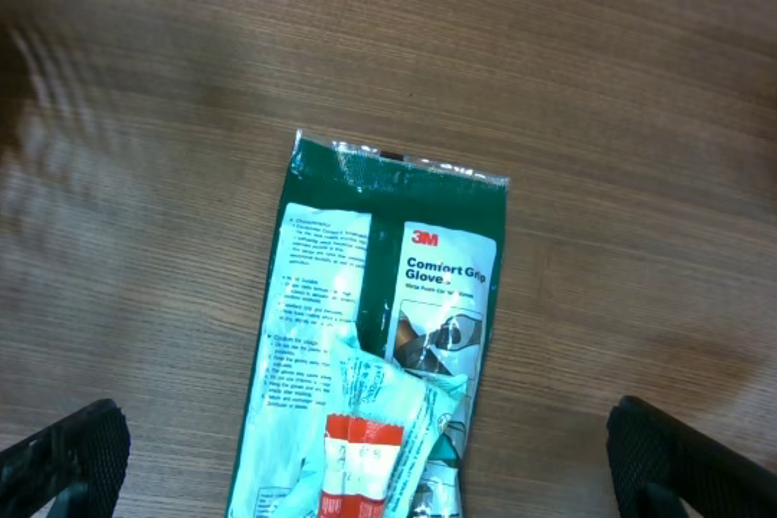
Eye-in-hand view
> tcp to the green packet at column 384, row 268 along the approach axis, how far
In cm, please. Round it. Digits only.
17
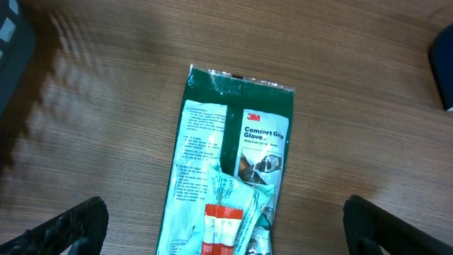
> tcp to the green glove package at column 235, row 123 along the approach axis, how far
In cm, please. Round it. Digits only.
18
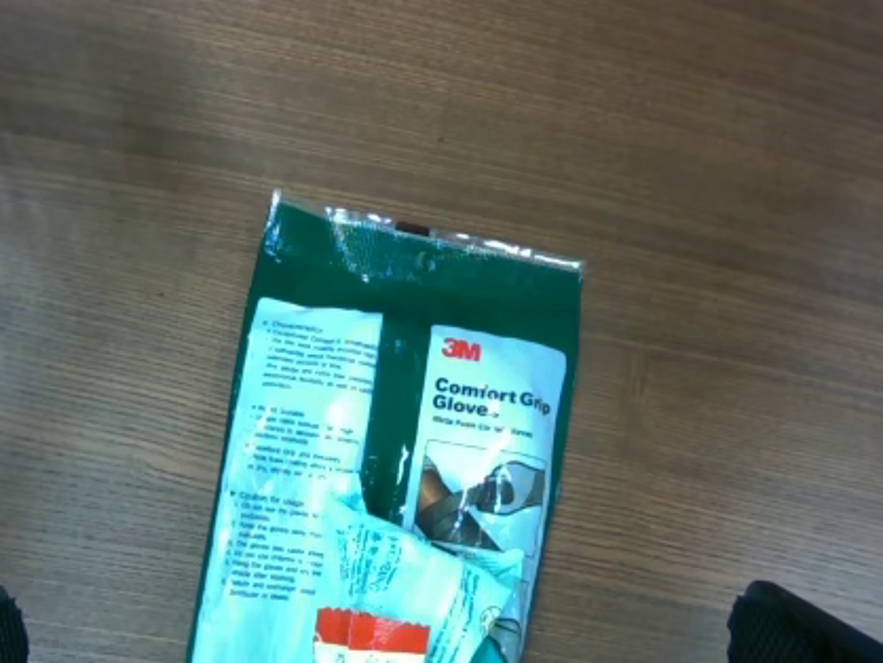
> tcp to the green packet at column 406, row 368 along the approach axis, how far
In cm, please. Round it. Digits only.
18
